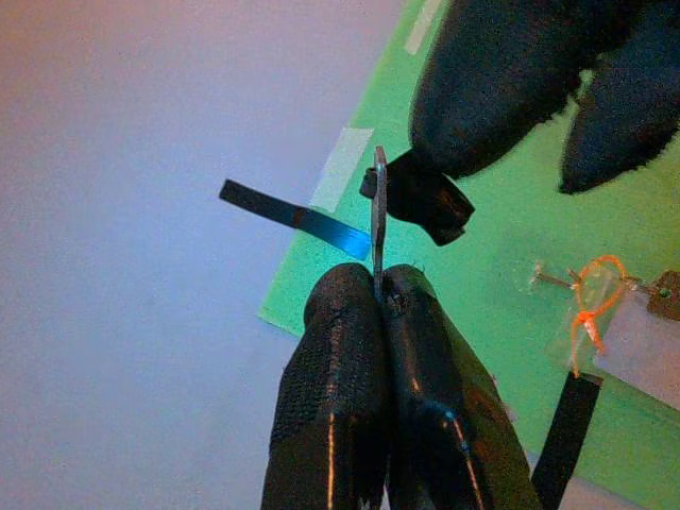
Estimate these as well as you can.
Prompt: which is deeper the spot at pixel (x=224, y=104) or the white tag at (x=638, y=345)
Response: spot at pixel (x=224, y=104)

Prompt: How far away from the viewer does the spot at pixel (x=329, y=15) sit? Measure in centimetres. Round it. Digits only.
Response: 36

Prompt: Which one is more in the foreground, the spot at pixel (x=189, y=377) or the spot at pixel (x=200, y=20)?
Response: spot at pixel (x=189, y=377)

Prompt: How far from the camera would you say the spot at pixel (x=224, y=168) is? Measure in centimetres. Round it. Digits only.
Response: 35

